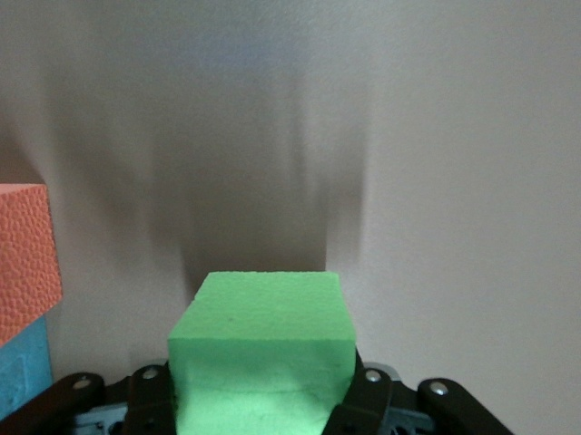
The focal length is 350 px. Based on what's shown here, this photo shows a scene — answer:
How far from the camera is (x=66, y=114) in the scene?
156mm

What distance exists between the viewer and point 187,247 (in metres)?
0.175

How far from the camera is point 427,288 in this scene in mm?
191

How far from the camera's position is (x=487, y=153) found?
0.175 meters

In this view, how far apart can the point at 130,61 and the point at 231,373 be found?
0.136 metres

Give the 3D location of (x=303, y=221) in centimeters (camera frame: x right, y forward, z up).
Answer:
(0.5, 17.6, 0.0)

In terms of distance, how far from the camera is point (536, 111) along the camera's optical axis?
17.2 cm

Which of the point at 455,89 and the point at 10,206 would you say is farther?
the point at 455,89

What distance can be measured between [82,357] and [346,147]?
0.176 m

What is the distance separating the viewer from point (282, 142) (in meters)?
0.166

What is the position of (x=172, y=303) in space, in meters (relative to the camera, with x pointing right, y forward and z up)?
(-0.062, 0.181, -0.042)

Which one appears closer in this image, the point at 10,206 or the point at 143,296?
the point at 10,206

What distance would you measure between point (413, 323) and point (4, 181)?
217 mm

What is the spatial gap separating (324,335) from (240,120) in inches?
4.06

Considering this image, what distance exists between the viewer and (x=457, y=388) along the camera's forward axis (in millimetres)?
107

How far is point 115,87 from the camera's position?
155mm

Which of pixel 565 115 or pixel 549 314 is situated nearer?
pixel 565 115
